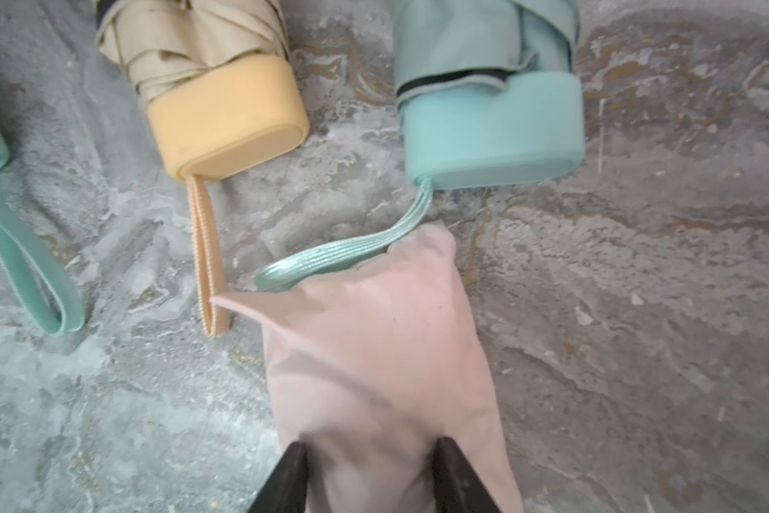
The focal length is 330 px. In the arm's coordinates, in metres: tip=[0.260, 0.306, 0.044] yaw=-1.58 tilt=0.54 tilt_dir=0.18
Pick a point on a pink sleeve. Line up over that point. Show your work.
Pink sleeve: pixel (370, 348)
Spot straight below the gripper: (378, 461)
Error right in the picture ≈ -0.001 m
Error up in the picture ≈ 0.030 m
Picture right, in the arm's axes = (cos(yaw), sin(yaw)) = (cos(-1.58), sin(-1.58)) = (-0.009, -1.000)
Picture up, in the arm's axes = (-sin(yaw), cos(yaw)) = (1.000, -0.009)
Move = error right × picture right + error up × picture up = -0.001 × (-0.009, -1.000) + 0.030 × (1.000, -0.009) = (0.030, 0.001) m
New position = tip + move = (0.260, 0.306) + (0.030, 0.001) = (0.290, 0.307) m
Distance to move = √(0.030² + 0.001²) = 0.030 m
Lined up already (within 0.02 m)? 0.030 ≥ 0.02, so no
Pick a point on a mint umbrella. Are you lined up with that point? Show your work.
Mint umbrella: pixel (484, 80)
Spot straight below the gripper: (378, 461)
Error right in the picture ≈ 0.031 m
Error up in the picture ≈ 0.102 m
Picture right, in the arm's axes = (cos(yaw), sin(yaw)) = (cos(-1.58), sin(-1.58)) = (-0.009, -1.000)
Picture up, in the arm's axes = (-sin(yaw), cos(yaw)) = (1.000, -0.009)
Move = error right × picture right + error up × picture up = 0.031 × (-0.009, -1.000) + 0.102 × (1.000, -0.009) = (0.102, -0.032) m
New position = tip + move = (0.260, 0.306) + (0.102, -0.032) = (0.362, 0.274) m
Distance to move = √(0.102² + (-0.032)²) = 0.107 m
Lined up (within 0.02 m)? 0.107 ≥ 0.02, so no
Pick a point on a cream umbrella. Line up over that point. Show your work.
Cream umbrella: pixel (205, 54)
Spot straight below the gripper: (378, 461)
Error right in the picture ≈ -0.059 m
Error up in the picture ≈ 0.118 m
Picture right, in the arm's axes = (cos(yaw), sin(yaw)) = (cos(-1.58), sin(-1.58)) = (-0.009, -1.000)
Picture up, in the arm's axes = (-sin(yaw), cos(yaw)) = (1.000, -0.009)
Move = error right × picture right + error up × picture up = -0.059 × (-0.009, -1.000) + 0.118 × (1.000, -0.009) = (0.119, 0.058) m
New position = tip + move = (0.260, 0.306) + (0.119, 0.058) = (0.379, 0.364) m
Distance to move = √(0.119² + 0.058²) = 0.132 m
Lined up already (within 0.02 m)? 0.132 ≥ 0.02, so no
